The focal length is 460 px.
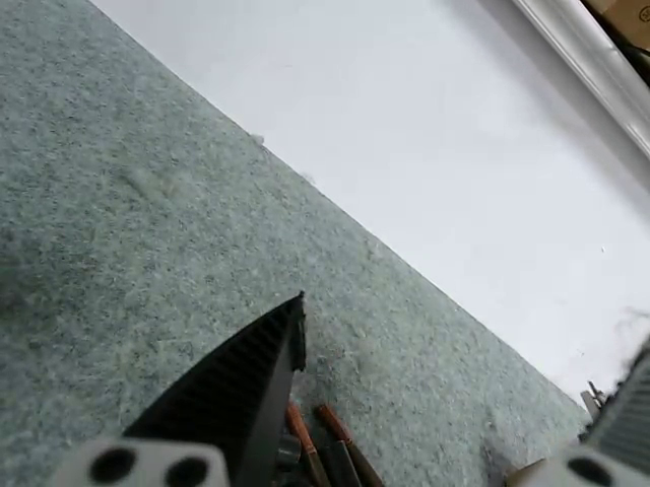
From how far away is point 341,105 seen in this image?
425 mm

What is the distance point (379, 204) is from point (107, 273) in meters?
0.297

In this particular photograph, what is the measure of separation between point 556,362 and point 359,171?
0.355 meters

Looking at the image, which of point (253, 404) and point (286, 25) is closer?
point (253, 404)

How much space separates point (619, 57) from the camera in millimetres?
383

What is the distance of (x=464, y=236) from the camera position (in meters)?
0.488

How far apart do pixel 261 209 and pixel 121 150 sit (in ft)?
0.374

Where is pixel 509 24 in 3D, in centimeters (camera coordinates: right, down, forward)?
(15.2, -18.2, 38.2)

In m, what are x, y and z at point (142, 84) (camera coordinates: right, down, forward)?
(-0.148, -0.128, 0.371)

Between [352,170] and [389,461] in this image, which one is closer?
[389,461]

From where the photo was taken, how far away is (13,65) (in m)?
0.285

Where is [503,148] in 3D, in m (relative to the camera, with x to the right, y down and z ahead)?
(0.167, -0.090, 0.435)

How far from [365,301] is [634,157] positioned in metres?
0.292

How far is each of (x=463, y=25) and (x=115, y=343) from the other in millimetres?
355

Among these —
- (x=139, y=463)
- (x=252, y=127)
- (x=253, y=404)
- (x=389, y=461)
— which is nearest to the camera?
(x=139, y=463)

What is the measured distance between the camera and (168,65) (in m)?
0.416

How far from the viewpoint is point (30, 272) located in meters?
0.210

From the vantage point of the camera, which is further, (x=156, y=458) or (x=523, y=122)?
(x=523, y=122)

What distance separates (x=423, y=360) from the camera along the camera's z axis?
1.315 ft

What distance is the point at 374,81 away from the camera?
1.352 feet

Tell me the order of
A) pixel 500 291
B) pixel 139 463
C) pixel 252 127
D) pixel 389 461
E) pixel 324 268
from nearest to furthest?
1. pixel 139 463
2. pixel 389 461
3. pixel 324 268
4. pixel 252 127
5. pixel 500 291

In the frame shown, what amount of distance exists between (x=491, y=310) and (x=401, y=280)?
13.8cm

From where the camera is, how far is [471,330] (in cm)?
51.5
